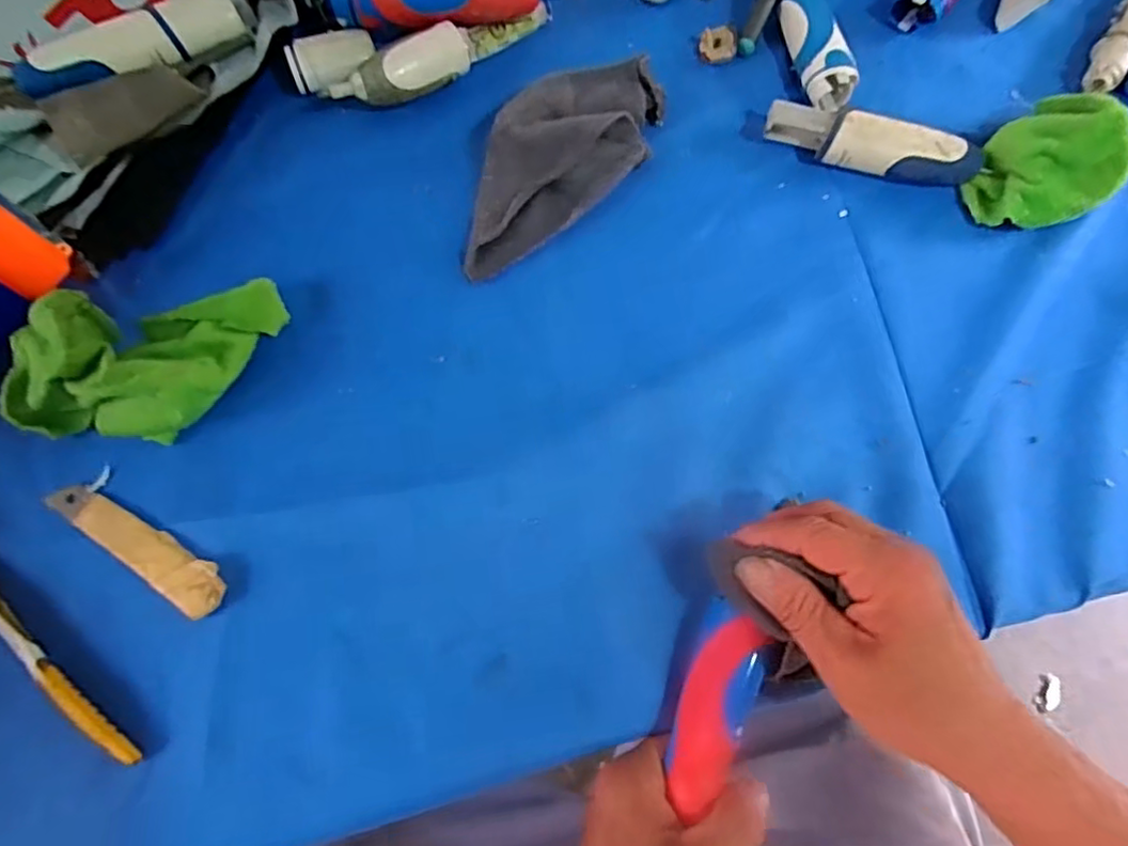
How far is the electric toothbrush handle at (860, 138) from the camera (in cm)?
40.5
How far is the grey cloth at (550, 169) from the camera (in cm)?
39.9
